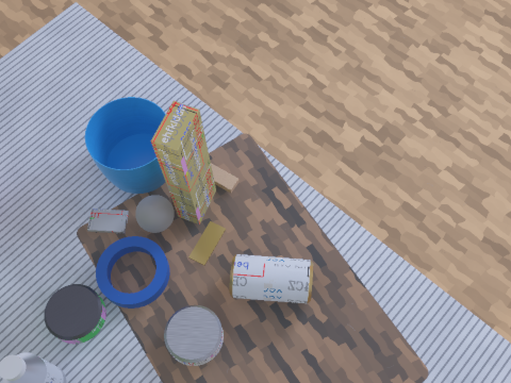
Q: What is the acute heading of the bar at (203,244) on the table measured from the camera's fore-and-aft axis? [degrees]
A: 32
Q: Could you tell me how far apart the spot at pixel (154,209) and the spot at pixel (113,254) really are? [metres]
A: 0.097
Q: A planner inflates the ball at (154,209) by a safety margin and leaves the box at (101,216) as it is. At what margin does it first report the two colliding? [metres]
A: 0.025
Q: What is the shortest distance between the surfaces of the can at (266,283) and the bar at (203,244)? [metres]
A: 0.047
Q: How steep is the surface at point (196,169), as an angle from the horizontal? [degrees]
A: 90
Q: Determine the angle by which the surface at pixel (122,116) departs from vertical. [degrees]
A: 3
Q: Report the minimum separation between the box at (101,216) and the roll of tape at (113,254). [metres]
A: 0.017
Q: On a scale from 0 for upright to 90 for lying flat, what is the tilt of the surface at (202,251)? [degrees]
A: 90
